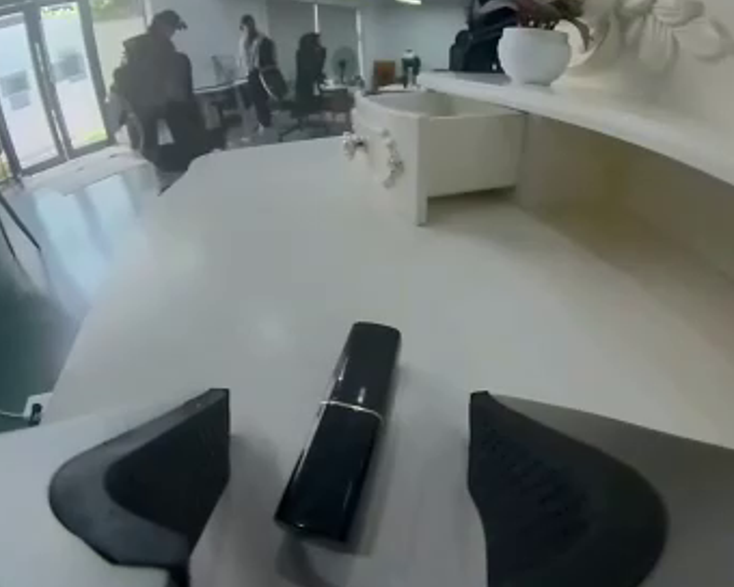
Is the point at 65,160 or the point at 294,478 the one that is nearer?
the point at 294,478

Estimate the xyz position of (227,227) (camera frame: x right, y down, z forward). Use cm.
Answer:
(-11.0, -4.9, 24.0)

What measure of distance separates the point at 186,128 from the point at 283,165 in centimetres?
183.4

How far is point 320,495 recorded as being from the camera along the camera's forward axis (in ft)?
0.289

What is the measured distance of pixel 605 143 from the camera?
0.211 metres

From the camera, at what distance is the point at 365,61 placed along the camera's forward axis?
425.1 cm

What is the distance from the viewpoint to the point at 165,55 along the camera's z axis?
133.4cm

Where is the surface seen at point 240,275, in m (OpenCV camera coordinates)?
(-0.076, -0.010, 0.191)

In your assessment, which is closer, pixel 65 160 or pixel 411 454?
pixel 411 454

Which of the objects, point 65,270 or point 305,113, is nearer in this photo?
point 65,270

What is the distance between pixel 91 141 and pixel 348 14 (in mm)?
4251

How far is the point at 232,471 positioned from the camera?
0.341 ft

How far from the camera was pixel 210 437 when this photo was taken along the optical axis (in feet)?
0.269

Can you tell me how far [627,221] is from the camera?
220 mm

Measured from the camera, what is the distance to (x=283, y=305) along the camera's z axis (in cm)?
16.9

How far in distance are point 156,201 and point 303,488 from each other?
1.063 ft

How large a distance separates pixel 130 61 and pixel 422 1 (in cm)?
422.6

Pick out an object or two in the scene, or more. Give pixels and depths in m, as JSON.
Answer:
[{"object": "cream vanity counter", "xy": [318, 240], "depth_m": 0.218}]
